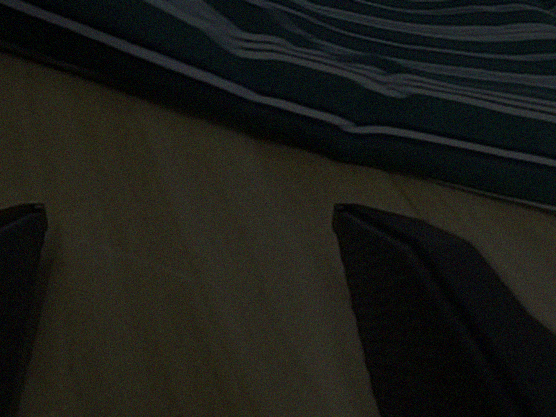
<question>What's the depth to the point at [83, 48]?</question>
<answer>~5 in</answer>
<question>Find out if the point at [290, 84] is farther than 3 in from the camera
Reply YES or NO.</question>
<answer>YES</answer>
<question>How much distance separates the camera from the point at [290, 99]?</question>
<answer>~6 in</answer>
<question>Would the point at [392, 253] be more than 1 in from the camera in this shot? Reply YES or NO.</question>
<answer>YES</answer>
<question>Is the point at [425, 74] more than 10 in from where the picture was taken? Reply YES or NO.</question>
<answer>NO</answer>
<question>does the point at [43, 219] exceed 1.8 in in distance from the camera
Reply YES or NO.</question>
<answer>YES</answer>
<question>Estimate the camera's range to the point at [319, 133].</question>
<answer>~6 in</answer>
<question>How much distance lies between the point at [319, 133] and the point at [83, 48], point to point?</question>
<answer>~3 in</answer>
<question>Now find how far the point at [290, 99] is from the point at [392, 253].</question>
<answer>~3 in</answer>
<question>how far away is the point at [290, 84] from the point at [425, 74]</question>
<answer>~2 in</answer>
